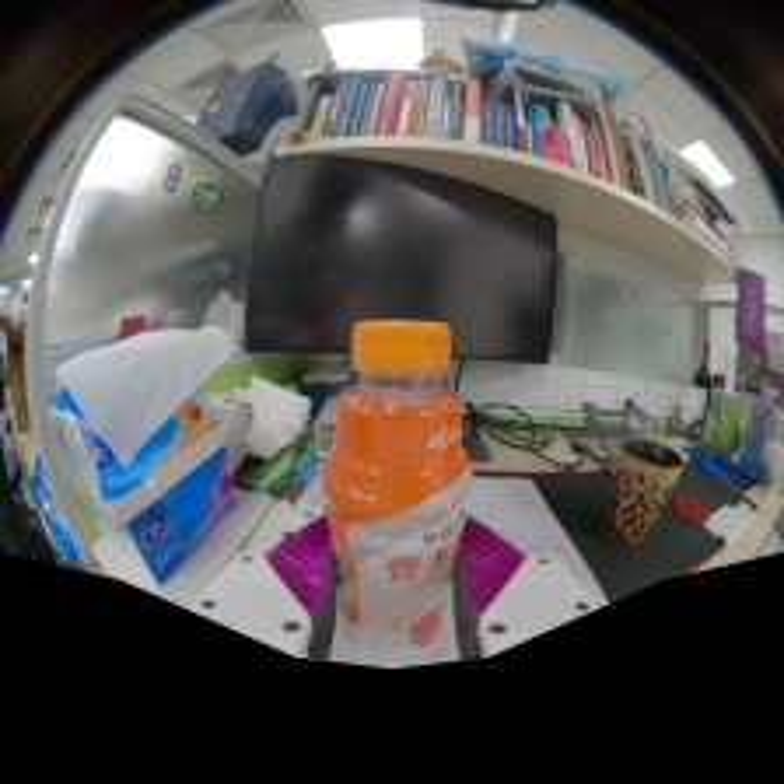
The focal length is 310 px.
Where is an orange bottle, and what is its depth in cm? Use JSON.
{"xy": [397, 470], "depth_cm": 8.9}
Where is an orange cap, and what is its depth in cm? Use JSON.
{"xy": [376, 344], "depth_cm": 8.9}
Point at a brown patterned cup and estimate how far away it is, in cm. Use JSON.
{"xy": [645, 474], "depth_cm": 22.1}
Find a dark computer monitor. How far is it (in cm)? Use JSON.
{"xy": [341, 243], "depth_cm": 43.2}
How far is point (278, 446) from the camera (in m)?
0.361
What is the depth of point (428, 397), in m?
0.093
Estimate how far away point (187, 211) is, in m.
0.294
